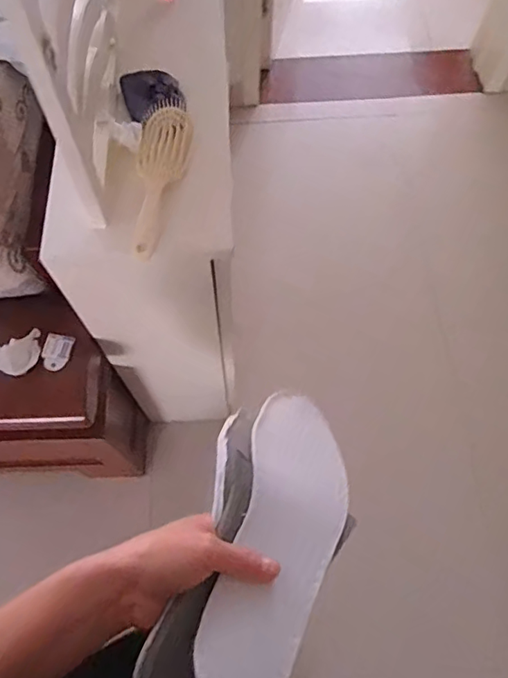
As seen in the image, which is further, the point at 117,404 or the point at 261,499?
the point at 117,404

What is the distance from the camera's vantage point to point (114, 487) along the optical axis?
142.0cm

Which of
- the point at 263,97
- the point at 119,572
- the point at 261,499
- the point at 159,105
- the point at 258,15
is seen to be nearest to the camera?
the point at 119,572

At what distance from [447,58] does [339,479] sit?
2126 mm

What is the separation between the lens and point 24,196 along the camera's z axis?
0.863 m

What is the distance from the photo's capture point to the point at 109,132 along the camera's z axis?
0.683m

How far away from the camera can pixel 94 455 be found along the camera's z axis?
1376 mm

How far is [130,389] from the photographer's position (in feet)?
4.333

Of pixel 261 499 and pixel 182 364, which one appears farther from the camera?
pixel 182 364

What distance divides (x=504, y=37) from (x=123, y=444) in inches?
75.21

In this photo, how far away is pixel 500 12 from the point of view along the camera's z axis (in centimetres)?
185.9

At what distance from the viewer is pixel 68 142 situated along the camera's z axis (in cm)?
51.8

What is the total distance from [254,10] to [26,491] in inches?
63.07

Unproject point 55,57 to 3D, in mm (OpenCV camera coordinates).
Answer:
(-180, -254, 454)

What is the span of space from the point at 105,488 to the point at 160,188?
3.215 ft

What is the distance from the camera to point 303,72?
7.240ft

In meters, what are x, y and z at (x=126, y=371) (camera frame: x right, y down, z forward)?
(-0.316, 0.077, 1.308)

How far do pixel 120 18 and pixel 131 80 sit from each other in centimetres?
14.8

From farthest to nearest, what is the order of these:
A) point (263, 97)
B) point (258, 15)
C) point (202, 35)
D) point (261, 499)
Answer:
1. point (263, 97)
2. point (258, 15)
3. point (202, 35)
4. point (261, 499)

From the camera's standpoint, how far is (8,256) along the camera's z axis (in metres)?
0.829

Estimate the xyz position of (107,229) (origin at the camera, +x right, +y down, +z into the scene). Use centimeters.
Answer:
(-19.3, -14.4, 68.3)

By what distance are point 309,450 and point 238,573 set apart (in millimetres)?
134

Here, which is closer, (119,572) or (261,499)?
(119,572)
